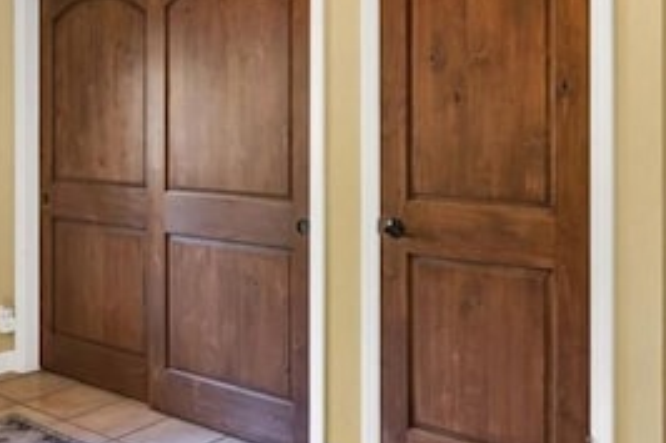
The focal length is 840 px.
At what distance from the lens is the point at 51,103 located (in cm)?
422

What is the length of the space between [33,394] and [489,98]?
8.75 feet

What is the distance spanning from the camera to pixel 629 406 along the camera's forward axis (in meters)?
2.61

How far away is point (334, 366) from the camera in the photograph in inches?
127

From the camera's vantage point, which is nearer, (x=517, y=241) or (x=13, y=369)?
(x=517, y=241)

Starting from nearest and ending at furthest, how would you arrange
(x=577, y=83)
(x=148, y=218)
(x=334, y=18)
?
1. (x=577, y=83)
2. (x=334, y=18)
3. (x=148, y=218)

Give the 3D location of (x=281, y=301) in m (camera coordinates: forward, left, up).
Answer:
(3.42, 0.21, -0.32)

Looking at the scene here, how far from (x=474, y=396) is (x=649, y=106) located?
3.59ft

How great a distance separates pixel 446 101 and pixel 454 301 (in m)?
0.67

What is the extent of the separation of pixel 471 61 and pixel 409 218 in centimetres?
58

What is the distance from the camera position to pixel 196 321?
3.70 m

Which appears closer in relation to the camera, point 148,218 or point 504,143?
point 504,143

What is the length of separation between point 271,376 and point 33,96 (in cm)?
199

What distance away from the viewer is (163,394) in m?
3.85

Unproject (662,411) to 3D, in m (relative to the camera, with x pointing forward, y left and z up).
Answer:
(2.57, -0.94, -0.54)

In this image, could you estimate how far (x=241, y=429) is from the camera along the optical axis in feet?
11.7

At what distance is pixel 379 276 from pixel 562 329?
0.65 metres

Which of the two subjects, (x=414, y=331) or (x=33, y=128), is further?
(x=33, y=128)

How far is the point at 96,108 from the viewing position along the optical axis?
401 cm

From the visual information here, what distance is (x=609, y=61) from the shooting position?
2.51m

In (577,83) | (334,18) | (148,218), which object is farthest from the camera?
(148,218)

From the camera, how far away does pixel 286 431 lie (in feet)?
11.3

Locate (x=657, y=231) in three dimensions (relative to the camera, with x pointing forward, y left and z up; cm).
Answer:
(252, -92, -2)
